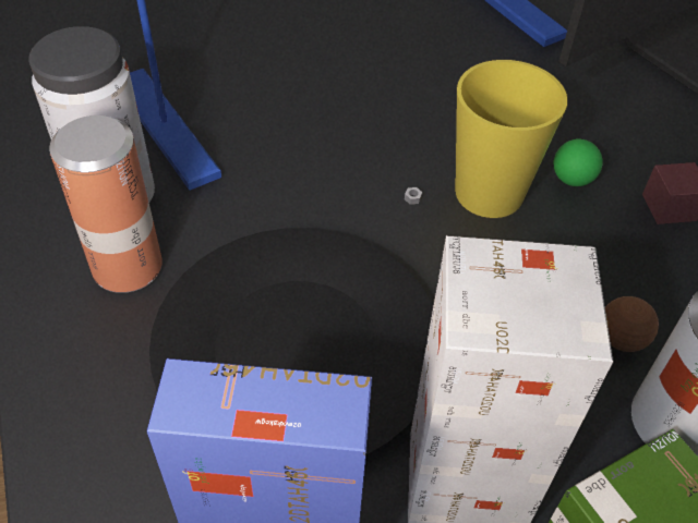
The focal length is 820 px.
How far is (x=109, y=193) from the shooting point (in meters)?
0.533

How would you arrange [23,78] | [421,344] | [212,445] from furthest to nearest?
[23,78], [421,344], [212,445]

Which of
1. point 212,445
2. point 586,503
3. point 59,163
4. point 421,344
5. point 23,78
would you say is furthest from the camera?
point 23,78

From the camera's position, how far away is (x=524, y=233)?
2.182 ft

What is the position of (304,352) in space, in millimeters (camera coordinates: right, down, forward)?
(-31, 65, 582)

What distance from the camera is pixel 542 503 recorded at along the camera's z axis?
1.704ft

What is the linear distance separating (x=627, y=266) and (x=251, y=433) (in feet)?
1.314

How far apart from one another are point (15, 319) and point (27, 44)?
0.339 m

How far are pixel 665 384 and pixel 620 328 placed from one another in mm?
74

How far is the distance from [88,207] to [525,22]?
1.652 feet

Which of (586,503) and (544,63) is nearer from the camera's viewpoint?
(586,503)

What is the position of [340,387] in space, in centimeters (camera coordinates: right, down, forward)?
(-0.4, 5.6, 36.7)

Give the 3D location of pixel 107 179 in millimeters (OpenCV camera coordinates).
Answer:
(-155, -53, 523)

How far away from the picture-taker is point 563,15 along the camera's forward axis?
2.830 feet

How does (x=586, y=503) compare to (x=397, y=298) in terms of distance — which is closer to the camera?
(x=586, y=503)

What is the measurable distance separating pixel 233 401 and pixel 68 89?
298mm

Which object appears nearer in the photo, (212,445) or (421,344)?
(212,445)

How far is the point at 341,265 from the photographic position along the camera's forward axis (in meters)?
0.625

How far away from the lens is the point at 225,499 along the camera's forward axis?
0.400m

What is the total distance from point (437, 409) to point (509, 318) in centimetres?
6.2

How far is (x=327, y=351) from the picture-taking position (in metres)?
0.583

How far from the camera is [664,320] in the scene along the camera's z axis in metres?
0.613

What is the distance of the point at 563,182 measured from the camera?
2.309ft
